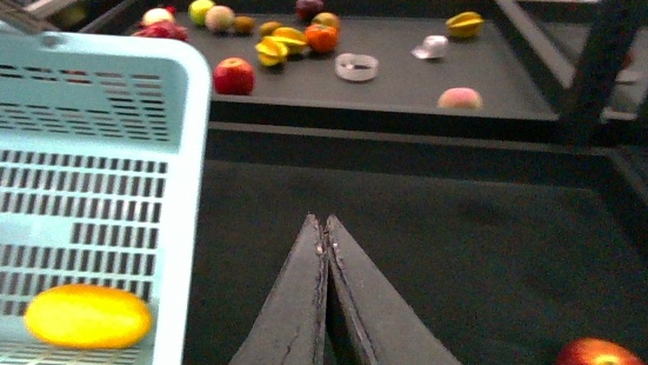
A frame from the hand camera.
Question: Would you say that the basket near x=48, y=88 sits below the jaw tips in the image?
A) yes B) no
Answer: B

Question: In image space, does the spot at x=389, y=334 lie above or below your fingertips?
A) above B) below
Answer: B

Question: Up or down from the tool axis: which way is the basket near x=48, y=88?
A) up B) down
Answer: B

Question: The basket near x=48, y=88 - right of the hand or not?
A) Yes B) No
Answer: B

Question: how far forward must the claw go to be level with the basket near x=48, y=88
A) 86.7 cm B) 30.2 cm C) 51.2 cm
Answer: B

